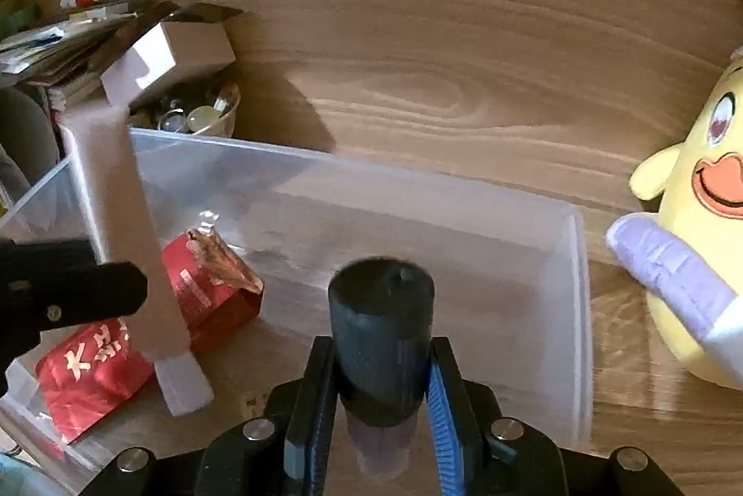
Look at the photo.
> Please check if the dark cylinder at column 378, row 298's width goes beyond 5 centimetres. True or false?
False
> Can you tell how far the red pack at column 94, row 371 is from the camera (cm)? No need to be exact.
16 centimetres
